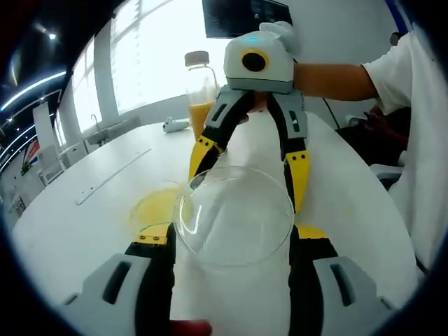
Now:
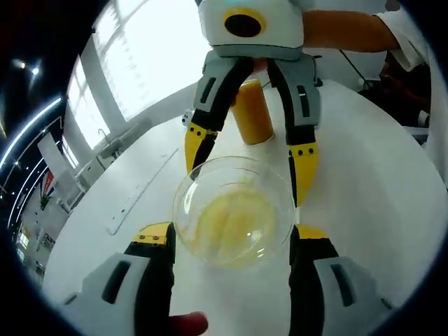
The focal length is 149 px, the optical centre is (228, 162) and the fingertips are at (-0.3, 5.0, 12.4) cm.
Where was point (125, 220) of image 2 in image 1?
[92, 194]
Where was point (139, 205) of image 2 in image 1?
[107, 185]
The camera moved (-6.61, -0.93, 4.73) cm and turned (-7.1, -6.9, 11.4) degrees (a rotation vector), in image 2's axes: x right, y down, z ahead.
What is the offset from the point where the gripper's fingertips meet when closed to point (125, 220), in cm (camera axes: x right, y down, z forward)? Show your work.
In image 1: (92, 194)
Lens distortion: too large to triangulate
Depth ≈ 22.7 cm
Right of the camera ≈ -20.6 cm
Down from the camera ≈ 11.5 cm
Offset = (right, down, depth) − fingertips = (-20.6, 11.5, 22.7) − (-0.3, 5.0, 12.4) = (-20.3, 6.5, 10.3) cm
Between the fingers? no
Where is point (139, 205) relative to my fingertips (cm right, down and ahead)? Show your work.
In image 1: (107, 185)
Lens distortion: too large to triangulate
Depth ≈ 24.9 cm
Right of the camera ≈ -17.8 cm
Down from the camera ≈ 8.6 cm
Offset = (right, down, depth) − fingertips = (-17.8, 8.6, 24.9) − (-0.3, 5.0, 12.4) = (-17.5, 3.6, 12.5) cm
Between the fingers? no
